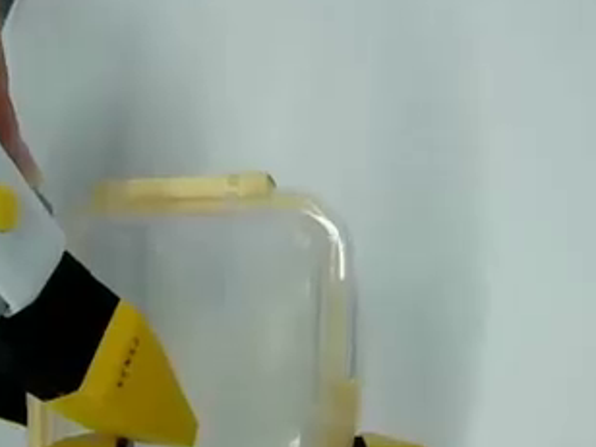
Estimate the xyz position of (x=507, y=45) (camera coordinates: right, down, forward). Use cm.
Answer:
(12.7, -10.5, 20.5)

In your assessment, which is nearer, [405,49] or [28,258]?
[28,258]

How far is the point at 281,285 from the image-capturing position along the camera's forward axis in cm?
19.0

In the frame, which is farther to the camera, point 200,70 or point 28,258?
point 200,70

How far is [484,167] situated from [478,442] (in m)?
0.132

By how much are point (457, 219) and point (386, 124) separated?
2.30 inches

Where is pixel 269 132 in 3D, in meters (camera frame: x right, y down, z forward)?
(-0.014, -0.047, 0.208)

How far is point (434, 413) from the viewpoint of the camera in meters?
0.169

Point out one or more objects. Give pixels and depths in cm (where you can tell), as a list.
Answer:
- white table (525, 136): 19.2 cm
- clear plastic container (225, 387)

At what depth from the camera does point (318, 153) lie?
20.3cm

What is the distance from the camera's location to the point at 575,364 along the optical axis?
0.163 metres

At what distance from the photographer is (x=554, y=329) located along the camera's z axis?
6.66 inches

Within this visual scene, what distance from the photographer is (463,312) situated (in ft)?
0.583

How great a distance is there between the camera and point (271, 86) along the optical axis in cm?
21.4

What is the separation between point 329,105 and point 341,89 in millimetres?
11

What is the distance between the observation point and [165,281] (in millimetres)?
198

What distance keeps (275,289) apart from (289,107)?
94 mm
